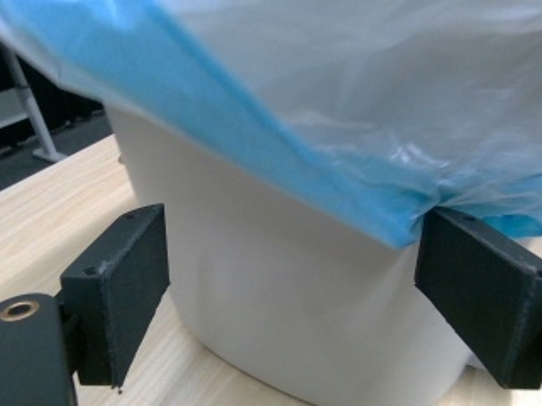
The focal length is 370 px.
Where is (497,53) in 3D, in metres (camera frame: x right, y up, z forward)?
(0.044, 0.029, 0.072)

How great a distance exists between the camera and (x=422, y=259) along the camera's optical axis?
0.093 meters

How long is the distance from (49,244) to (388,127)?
315mm

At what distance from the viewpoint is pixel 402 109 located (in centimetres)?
8.3

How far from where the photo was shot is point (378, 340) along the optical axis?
0.135 m

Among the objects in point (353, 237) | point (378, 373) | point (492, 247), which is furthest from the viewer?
point (378, 373)

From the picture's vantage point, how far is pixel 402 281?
108 mm

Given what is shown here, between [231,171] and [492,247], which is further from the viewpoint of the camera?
[231,171]

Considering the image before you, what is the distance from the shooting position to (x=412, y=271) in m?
0.103

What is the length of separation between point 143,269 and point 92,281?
0.016 meters

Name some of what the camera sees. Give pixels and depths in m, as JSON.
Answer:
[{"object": "white bin wall", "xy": [283, 288], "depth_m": 0.144}]

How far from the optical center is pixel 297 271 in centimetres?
13.1

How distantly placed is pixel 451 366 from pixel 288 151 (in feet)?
0.486

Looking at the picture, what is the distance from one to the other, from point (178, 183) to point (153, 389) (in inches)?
5.18

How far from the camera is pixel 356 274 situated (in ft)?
0.374

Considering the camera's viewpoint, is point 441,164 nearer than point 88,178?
Yes

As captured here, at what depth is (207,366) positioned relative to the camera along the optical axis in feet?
0.688

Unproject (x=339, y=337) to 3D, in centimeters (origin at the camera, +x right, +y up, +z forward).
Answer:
(2.7, -5.2, 14.3)
